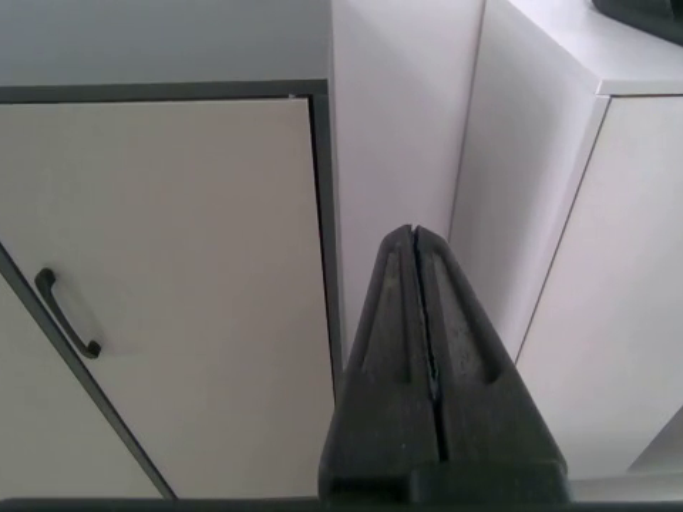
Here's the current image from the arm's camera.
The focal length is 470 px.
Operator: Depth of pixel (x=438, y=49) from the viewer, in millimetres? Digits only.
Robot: 526
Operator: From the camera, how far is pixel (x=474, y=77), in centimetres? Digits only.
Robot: 54.3
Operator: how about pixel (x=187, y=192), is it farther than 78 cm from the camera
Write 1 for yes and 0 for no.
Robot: 0
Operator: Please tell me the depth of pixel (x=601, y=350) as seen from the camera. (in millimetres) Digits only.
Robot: 463
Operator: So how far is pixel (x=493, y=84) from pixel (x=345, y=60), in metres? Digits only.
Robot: 0.173
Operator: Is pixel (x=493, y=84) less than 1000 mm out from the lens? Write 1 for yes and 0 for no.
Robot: 1
